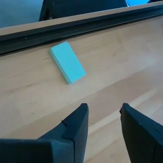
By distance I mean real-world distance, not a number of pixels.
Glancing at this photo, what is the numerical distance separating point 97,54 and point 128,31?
10.0cm

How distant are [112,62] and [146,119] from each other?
21.2 centimetres

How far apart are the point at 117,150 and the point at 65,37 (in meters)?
0.211

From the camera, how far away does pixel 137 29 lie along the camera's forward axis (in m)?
0.318

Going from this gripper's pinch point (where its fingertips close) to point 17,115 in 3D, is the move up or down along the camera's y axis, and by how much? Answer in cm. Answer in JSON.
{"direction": "down", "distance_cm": 2.5}

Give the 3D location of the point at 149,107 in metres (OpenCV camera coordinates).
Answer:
(0.143, 0.054, 0.298)

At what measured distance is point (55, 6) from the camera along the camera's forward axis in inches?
24.00

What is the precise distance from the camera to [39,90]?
0.703ft

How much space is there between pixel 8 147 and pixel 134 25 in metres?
0.341

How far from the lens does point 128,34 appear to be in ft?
0.999

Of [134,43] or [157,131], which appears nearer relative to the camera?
[157,131]

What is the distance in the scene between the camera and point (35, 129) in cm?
20.4

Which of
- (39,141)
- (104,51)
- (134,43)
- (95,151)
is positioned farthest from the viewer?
(134,43)

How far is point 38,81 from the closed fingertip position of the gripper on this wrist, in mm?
134

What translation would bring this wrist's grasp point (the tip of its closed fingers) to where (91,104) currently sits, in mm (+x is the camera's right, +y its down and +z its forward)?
(0, 18, 136)

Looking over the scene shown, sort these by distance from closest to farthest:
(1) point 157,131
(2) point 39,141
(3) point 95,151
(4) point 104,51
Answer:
(2) point 39,141
(1) point 157,131
(3) point 95,151
(4) point 104,51

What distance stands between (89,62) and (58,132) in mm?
202

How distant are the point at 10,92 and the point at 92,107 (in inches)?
4.97

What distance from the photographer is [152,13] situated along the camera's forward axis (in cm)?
32.4

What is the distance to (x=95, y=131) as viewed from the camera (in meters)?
0.239

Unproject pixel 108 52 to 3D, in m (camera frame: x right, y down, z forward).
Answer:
(0.051, -0.054, 0.276)

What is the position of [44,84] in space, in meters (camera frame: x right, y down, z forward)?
(-0.053, 0.005, 0.219)

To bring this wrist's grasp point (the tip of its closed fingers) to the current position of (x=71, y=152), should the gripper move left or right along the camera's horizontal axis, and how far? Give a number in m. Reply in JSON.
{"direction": "left", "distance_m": 0.020}

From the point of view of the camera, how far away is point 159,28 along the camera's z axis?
0.351 metres

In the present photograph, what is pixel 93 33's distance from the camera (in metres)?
0.268

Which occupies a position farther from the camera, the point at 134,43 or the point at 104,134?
the point at 134,43

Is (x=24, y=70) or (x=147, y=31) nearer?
(x=24, y=70)
